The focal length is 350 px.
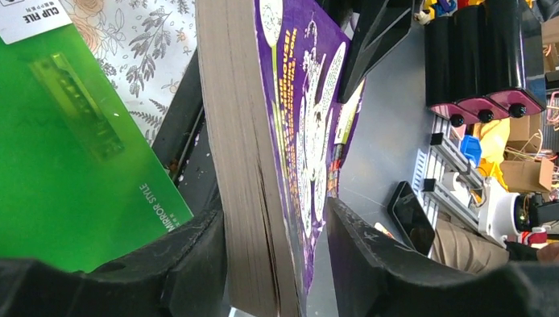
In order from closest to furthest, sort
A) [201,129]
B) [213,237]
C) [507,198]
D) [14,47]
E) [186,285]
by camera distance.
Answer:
1. [186,285]
2. [213,237]
3. [14,47]
4. [201,129]
5. [507,198]

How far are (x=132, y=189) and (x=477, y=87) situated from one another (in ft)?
2.14

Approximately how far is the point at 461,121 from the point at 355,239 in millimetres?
806

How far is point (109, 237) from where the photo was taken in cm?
31.3

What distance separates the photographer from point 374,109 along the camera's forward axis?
63.5 cm

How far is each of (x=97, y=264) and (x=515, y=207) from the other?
3.131 ft

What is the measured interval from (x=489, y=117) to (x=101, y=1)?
29.93 inches

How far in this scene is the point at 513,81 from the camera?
2.051 feet

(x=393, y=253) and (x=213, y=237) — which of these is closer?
(x=393, y=253)

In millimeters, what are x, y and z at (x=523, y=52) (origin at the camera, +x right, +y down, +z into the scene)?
(457, -198, 633)

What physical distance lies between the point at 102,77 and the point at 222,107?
244 mm

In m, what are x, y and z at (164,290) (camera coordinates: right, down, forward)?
(-0.022, 0.025, 0.065)

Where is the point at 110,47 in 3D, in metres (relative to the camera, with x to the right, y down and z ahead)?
(-0.170, -0.112, 0.351)

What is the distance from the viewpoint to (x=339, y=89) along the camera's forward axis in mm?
238

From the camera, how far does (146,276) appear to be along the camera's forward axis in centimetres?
6.1

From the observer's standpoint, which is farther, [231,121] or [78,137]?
[78,137]

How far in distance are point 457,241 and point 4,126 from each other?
88.7 centimetres

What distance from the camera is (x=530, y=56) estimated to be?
658 millimetres

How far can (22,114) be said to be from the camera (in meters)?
0.28

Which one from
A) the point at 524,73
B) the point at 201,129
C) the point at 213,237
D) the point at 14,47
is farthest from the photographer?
the point at 524,73

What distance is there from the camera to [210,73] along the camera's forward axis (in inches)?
4.49

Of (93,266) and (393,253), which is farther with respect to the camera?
(93,266)

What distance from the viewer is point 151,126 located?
1.218 feet
